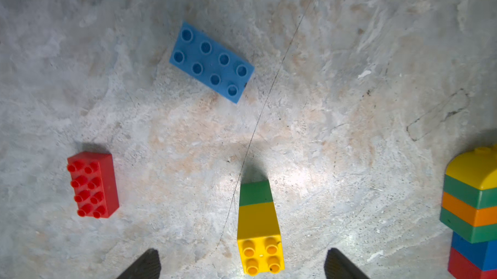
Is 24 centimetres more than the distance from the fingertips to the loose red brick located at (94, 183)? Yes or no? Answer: Yes.
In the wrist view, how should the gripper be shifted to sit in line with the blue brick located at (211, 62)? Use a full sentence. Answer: The offset is 2.5 centimetres to the left and 8.1 centimetres up.
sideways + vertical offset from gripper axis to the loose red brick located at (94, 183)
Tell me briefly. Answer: Move 14.7 centimetres to the left and 2.1 centimetres down.
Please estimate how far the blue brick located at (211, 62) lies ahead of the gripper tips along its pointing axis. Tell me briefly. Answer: That'd be 10.1 centimetres.
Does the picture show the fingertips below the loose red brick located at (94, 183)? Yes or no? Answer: Yes.
